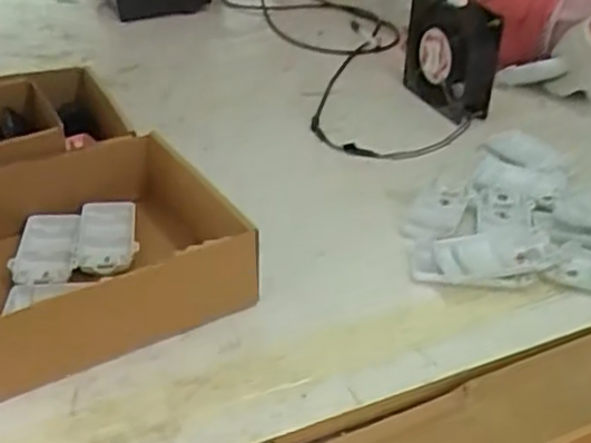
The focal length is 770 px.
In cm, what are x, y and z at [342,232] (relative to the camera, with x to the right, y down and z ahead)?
(4.1, 0.9, 67.6)

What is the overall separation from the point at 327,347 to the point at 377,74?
47.8 cm

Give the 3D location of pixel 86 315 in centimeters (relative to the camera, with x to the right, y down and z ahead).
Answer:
(-13.8, 6.2, 50.3)

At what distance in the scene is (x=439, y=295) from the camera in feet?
1.950

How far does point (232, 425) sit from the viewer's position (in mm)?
481

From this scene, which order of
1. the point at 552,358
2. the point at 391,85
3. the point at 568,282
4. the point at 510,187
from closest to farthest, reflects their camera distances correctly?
the point at 552,358
the point at 568,282
the point at 510,187
the point at 391,85

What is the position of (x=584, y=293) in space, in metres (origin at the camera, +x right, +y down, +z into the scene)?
(0.224, 0.056, 0.603)

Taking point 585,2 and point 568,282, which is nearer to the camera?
point 568,282

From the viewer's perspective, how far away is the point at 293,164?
77.2cm

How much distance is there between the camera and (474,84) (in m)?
0.845

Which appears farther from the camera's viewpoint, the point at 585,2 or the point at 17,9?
the point at 17,9

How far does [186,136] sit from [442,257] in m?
0.307

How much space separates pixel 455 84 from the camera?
856mm

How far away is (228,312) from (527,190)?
1.039 feet

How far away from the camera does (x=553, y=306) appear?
1.939ft

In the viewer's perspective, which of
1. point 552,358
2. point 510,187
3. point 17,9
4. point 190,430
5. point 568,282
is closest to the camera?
point 190,430

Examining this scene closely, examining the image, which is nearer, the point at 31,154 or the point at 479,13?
the point at 31,154

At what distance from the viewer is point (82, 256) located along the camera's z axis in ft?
1.975

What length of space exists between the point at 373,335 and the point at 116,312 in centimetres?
18.4

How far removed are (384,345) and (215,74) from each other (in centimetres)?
47.1

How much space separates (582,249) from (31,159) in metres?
0.452

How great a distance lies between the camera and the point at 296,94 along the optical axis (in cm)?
90.4

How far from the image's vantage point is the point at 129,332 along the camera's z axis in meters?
0.531
